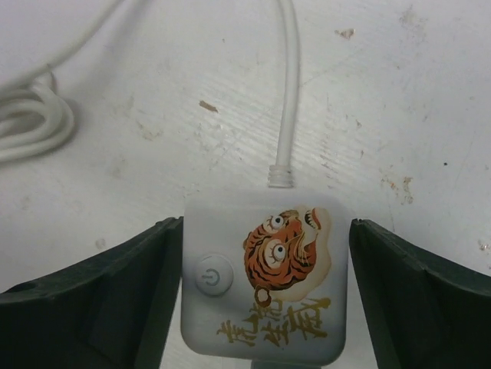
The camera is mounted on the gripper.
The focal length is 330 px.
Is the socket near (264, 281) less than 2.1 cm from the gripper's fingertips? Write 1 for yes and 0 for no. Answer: 0
